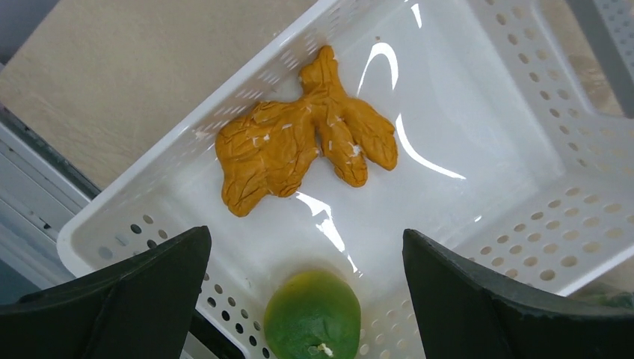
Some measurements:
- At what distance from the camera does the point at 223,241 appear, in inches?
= 10.3
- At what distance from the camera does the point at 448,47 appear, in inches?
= 9.0
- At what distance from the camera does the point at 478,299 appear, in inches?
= 3.1
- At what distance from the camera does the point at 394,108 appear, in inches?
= 9.4
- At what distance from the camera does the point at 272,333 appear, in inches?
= 9.0
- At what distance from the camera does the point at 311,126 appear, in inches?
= 8.6
